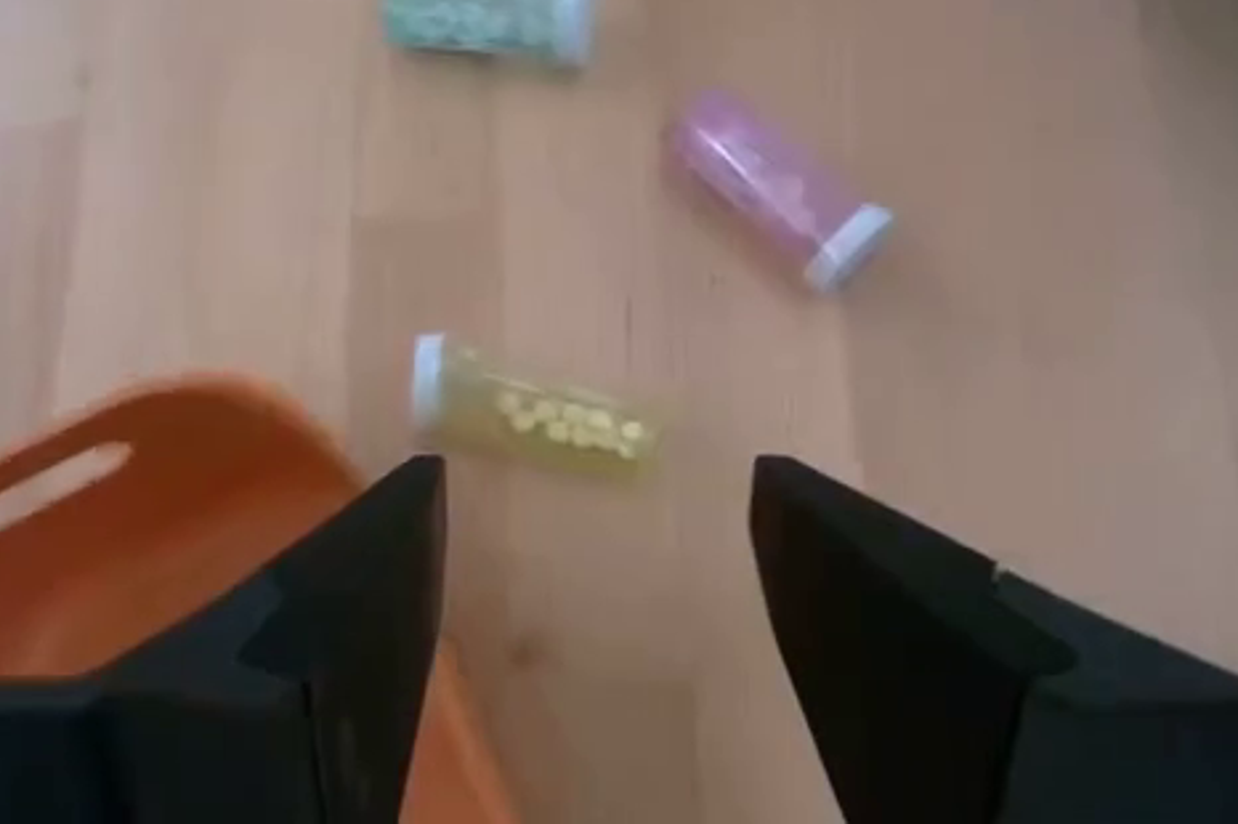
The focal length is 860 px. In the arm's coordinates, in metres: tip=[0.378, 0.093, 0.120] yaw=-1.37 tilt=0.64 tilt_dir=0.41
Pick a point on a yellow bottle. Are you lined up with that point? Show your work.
Yellow bottle: pixel (535, 410)
Where the gripper would land, going straight down: (631, 537)
Gap right in the image ≈ -0.026 m
Gap up in the image ≈ 0.034 m
Image right, in the arm's axes = (cos(yaw), sin(yaw)) = (cos(-1.37), sin(-1.37)) = (0.199, -0.980)
Image up, in the arm's axes = (-sin(yaw), cos(yaw)) = (0.980, 0.199)
Move = gap right × image right + gap up × image up = -0.026 × (0.199, -0.980) + 0.034 × (0.980, 0.199) = (0.028, 0.032) m
New position = tip + move = (0.378, 0.093) + (0.028, 0.032) = (0.406, 0.125) m
Length of the move = √(0.028² + 0.032²) = 0.043 m
Lined up (within 0.02 m)? 0.043 ≥ 0.02, so no
